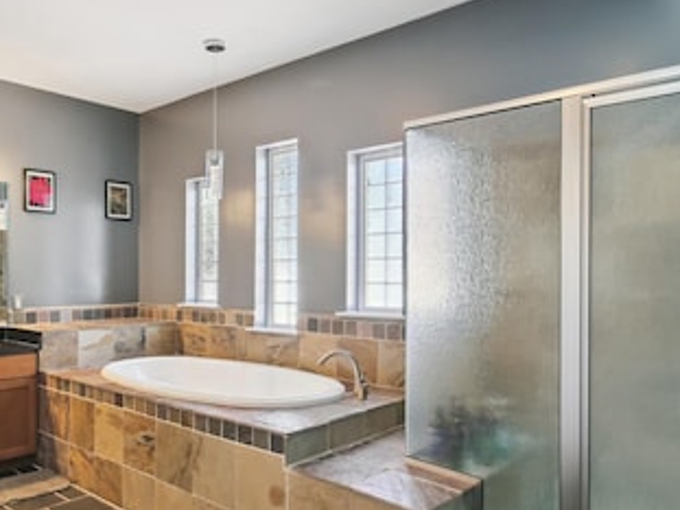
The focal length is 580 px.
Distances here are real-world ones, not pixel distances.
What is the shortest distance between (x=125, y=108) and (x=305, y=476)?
12.1 feet

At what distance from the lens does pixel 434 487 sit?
2.42 m

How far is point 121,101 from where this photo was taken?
4.65 meters

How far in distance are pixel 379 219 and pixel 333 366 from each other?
973 millimetres

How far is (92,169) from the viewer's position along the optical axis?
463 centimetres

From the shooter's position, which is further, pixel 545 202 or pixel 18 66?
pixel 18 66

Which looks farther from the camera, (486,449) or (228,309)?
(228,309)

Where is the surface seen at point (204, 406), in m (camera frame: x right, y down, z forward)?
(-0.73, 0.80, 2.98)

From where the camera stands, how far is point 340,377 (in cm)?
373

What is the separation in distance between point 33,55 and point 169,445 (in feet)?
8.71

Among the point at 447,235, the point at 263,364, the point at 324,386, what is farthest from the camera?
the point at 263,364

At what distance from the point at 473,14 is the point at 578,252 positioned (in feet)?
5.20

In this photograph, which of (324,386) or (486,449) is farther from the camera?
(324,386)

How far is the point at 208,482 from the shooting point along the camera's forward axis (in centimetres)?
276

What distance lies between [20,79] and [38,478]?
2851mm

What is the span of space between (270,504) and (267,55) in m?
2.76

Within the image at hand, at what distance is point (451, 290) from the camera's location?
2575 mm

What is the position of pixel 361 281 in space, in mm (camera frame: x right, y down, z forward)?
(104, 165, 3750)

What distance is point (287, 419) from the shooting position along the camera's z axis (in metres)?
2.78

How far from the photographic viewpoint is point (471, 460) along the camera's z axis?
2512 mm

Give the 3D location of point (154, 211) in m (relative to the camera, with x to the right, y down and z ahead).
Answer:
(-1.67, -0.39, 4.92)

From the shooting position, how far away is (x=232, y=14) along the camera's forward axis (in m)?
3.14

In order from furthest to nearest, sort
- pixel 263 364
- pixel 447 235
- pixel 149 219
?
pixel 149 219
pixel 263 364
pixel 447 235
